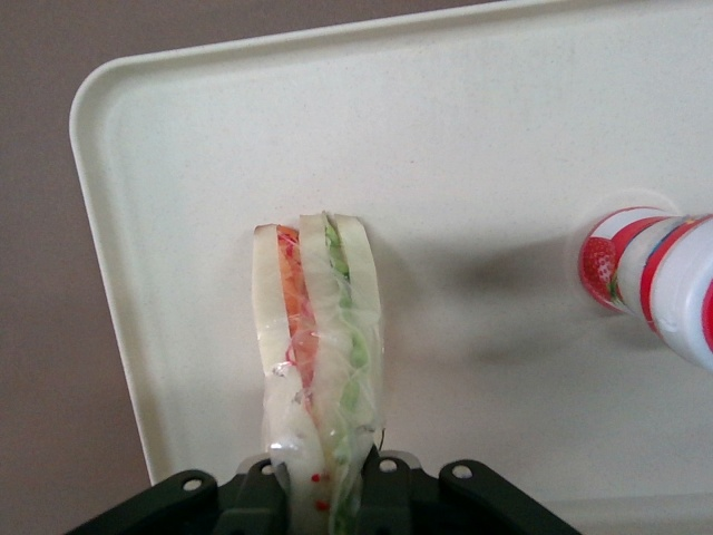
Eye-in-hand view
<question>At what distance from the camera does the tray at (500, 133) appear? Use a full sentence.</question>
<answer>From the viewpoint of this photo, the tray at (500, 133) is 199 millimeters away.</answer>
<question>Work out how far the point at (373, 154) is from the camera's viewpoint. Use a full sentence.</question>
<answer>The distance from the camera to the point at (373, 154) is 204 millimeters.</answer>
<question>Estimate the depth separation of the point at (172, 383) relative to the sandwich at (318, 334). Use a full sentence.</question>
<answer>The depth gap between the sandwich at (318, 334) and the farther point at (172, 383) is 95 millimeters.</answer>
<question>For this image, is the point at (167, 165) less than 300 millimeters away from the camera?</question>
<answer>Yes</answer>
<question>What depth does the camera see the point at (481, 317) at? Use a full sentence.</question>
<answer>Seen from the camera, the point at (481, 317) lies at a depth of 217 millimeters.</answer>
